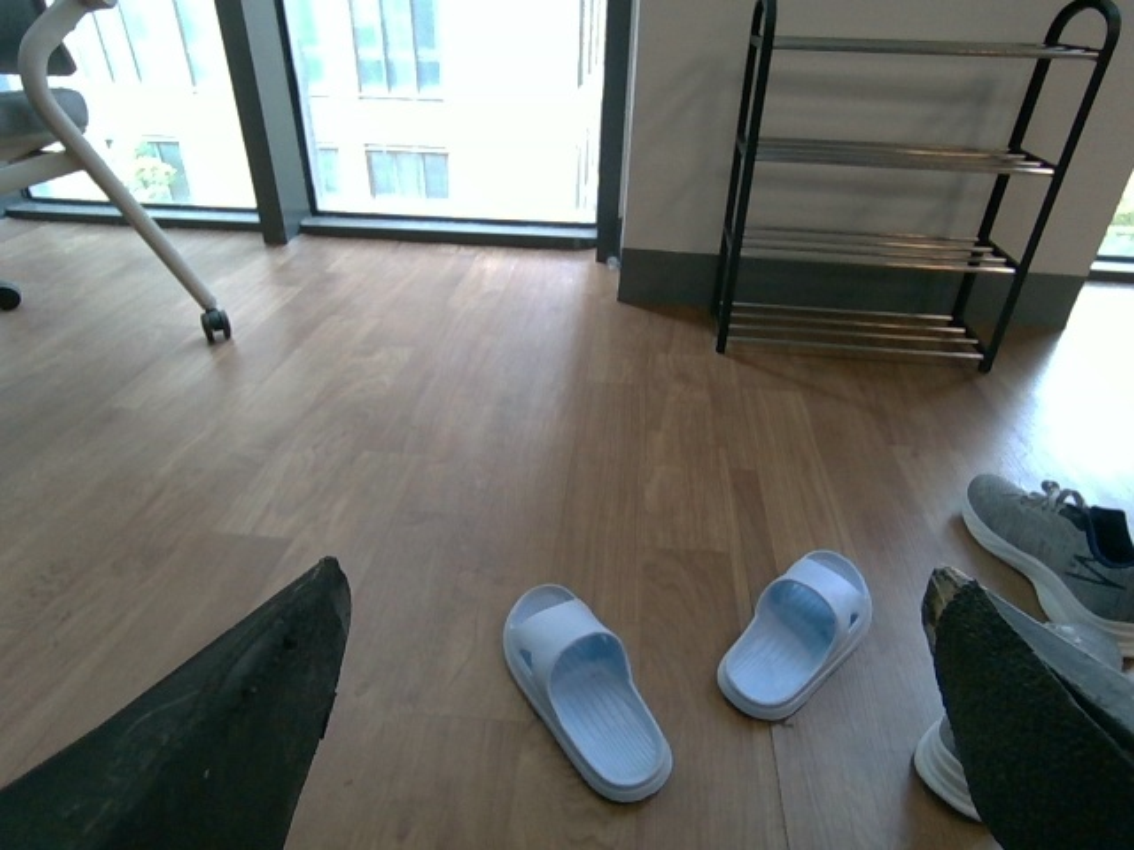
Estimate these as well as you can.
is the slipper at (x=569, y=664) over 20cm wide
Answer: Nope.
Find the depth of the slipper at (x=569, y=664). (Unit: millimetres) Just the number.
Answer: 652
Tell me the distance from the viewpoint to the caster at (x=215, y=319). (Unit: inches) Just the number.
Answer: 52.1
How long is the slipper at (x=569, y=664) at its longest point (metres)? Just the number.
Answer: 0.225
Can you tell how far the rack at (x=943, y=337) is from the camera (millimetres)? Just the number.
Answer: 1312
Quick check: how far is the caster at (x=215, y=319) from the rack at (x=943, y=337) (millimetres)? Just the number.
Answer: 1365
